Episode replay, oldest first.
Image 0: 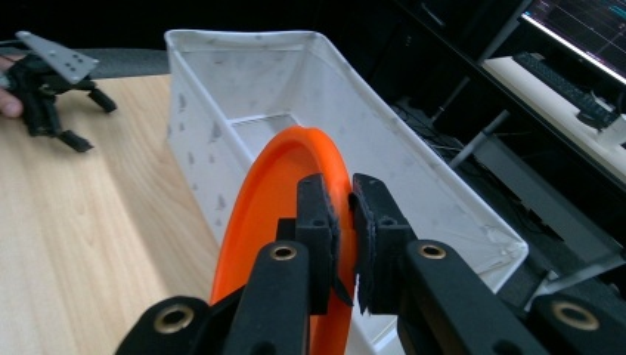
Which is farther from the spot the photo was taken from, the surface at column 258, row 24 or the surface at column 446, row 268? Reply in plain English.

Of the two, the surface at column 258, row 24 and the surface at column 446, row 268, the farther is the surface at column 258, row 24.

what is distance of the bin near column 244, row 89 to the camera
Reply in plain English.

The camera sees the bin near column 244, row 89 at a depth of 572 millimeters.

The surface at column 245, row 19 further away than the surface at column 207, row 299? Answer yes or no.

Yes

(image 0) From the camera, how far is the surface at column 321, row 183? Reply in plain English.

The z-distance from the camera to the surface at column 321, row 183 is 115 millimeters.

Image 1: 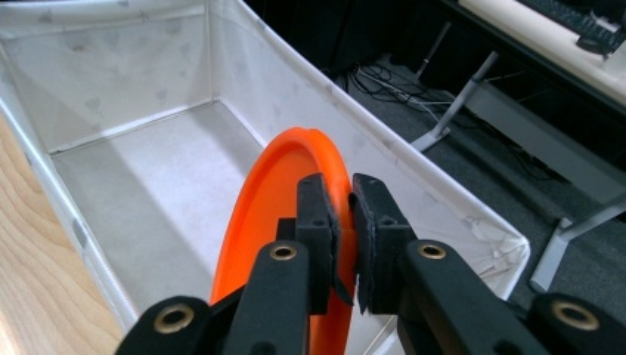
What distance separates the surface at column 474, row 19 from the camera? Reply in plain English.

The depth of the surface at column 474, row 19 is 888 millimeters.

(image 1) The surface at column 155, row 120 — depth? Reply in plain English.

The camera sees the surface at column 155, row 120 at a depth of 497 millimeters.

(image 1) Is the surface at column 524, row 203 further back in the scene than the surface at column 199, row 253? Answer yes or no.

Yes

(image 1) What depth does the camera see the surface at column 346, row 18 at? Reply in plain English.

From where the picture was taken, the surface at column 346, row 18 is about 1476 millimeters away.

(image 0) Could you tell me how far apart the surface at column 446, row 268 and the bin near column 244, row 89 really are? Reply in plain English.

The vector from the surface at column 446, row 268 to the bin near column 244, row 89 has a length of 556 millimeters.

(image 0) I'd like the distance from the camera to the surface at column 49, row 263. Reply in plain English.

The surface at column 49, row 263 sits 374 millimeters from the camera.

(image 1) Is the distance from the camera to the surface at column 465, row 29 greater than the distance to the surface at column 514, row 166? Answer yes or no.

No

